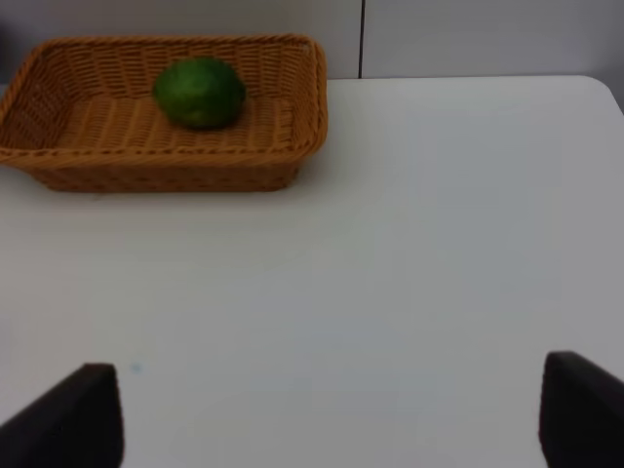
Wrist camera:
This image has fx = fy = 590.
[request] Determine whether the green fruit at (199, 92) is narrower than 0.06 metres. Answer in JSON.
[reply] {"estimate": false}
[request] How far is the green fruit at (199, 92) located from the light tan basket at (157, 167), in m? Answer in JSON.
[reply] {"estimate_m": 0.110}
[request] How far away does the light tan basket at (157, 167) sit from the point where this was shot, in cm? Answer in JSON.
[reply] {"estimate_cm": 49.8}
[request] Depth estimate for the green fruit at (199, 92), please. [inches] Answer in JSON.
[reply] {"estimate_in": 22.5}
